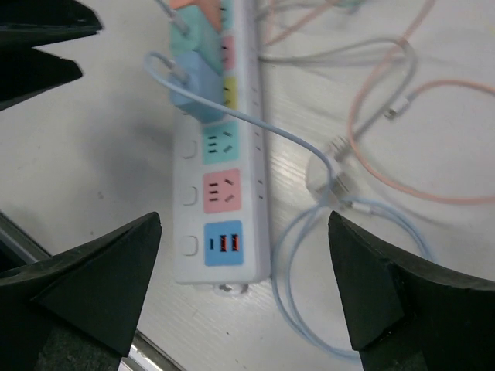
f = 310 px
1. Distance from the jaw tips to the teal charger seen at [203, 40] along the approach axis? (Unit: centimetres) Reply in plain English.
The forward distance from the fingertips along the gripper's axis to the teal charger seen at [203, 40] is 16.2 cm.
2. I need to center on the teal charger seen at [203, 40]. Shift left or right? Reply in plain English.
Horizontally, the teal charger seen at [203, 40] is offset from the gripper to the left.
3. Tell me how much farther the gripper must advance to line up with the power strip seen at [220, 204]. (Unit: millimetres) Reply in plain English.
Measured along the approach axis, the fingertips are short of the power strip seen at [220, 204] by 65 mm.
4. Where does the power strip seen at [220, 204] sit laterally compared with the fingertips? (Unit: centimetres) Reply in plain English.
The sideways correction needed to align the end effector with the power strip seen at [220, 204] is 2.2 cm left.
